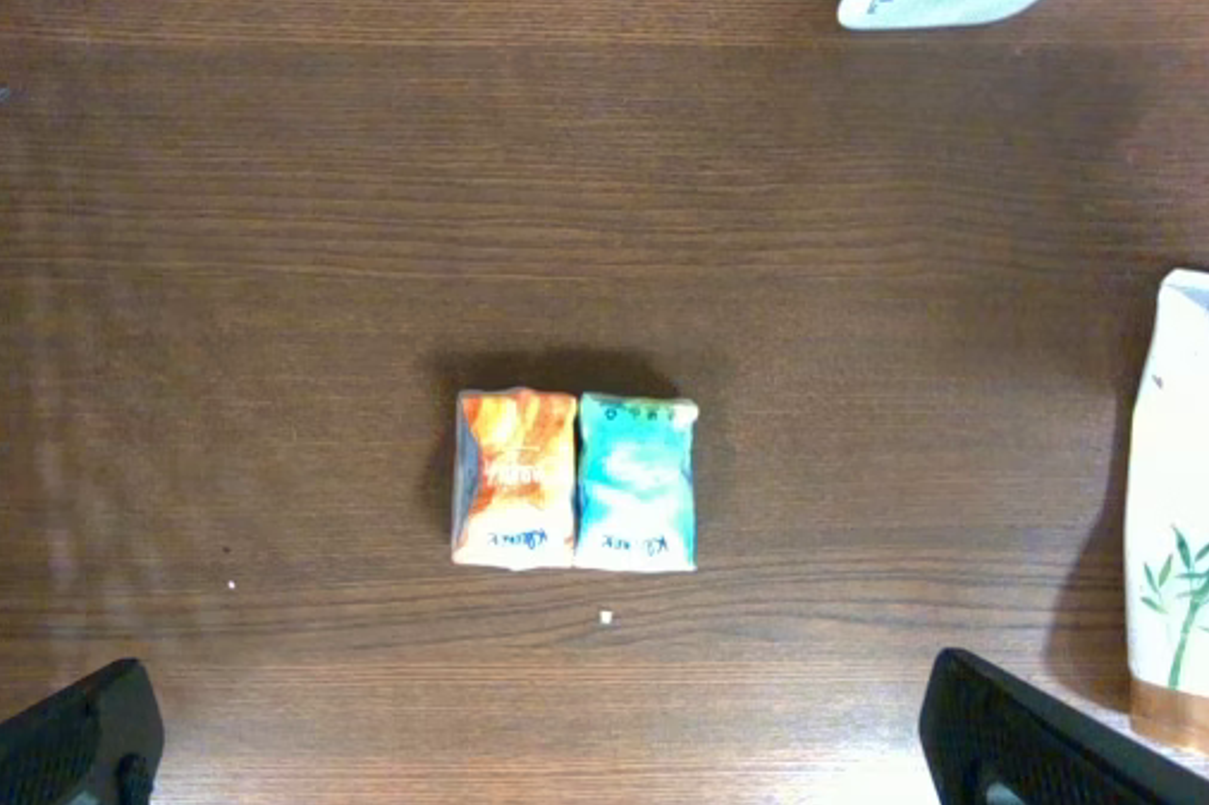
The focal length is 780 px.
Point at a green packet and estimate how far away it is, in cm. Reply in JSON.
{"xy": [636, 431], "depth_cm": 32.5}
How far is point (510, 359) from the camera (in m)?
0.35
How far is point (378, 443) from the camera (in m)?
0.35
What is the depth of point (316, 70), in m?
0.34
